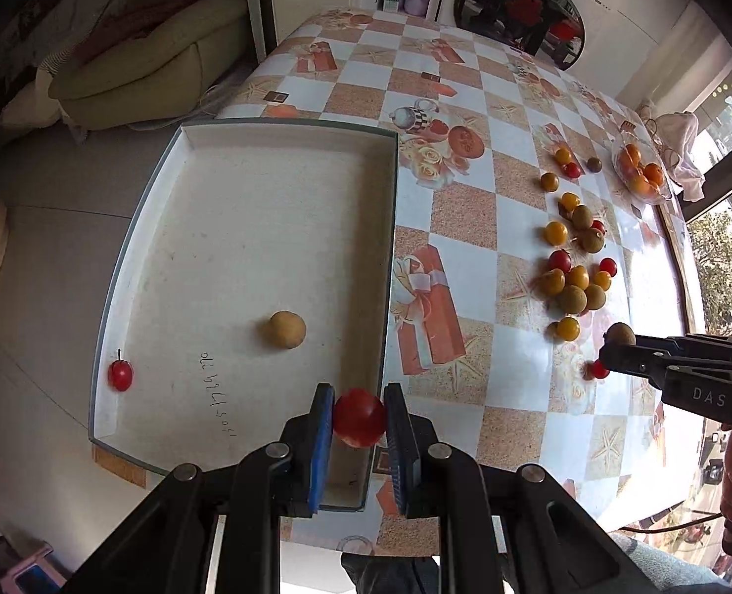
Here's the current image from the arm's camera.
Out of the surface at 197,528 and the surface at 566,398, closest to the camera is the surface at 197,528.
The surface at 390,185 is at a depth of 0.243 metres.
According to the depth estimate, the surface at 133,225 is 0.190 metres from the camera.
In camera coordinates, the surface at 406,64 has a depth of 0.335 metres.
